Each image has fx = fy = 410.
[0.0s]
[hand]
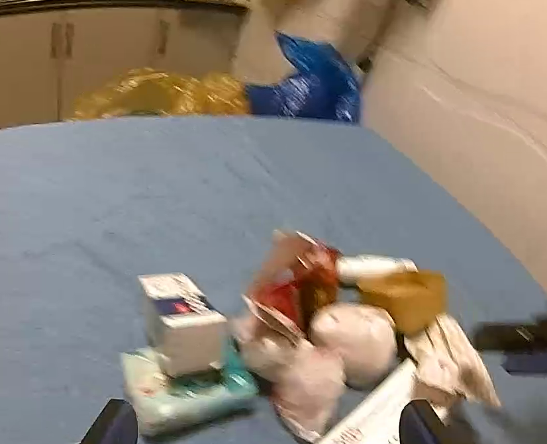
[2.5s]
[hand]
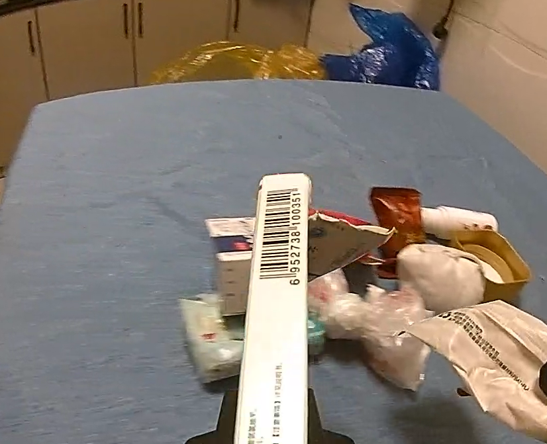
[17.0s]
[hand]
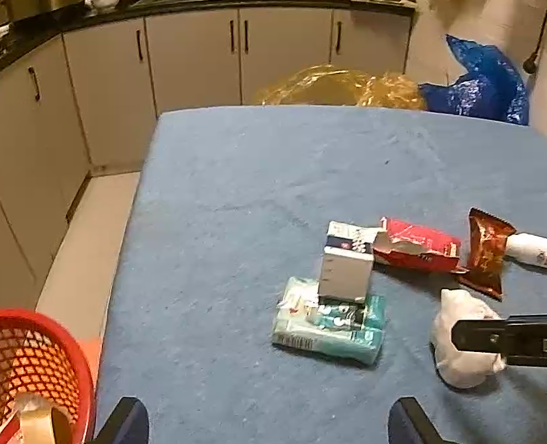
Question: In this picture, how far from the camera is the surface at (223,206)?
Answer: 41 cm.

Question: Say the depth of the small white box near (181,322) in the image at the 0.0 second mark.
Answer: 22 cm.

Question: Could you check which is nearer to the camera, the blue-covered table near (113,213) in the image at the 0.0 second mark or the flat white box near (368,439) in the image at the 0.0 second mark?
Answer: The flat white box.

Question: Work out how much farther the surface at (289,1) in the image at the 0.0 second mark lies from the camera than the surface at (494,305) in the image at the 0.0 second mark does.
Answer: 81 cm.

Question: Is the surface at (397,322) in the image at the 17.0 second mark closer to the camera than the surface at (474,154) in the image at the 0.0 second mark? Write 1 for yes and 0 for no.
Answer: 1

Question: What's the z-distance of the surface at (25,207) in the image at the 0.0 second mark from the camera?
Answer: 35 cm.

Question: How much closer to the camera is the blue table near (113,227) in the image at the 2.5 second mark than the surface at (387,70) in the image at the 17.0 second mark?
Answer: 135 cm.

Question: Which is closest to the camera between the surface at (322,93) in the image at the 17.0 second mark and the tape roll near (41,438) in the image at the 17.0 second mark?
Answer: The tape roll near (41,438) in the image at the 17.0 second mark.

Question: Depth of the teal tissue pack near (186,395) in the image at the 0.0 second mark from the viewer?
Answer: 22 cm.

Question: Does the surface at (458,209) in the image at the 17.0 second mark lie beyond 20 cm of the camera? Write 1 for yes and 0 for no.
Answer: 1

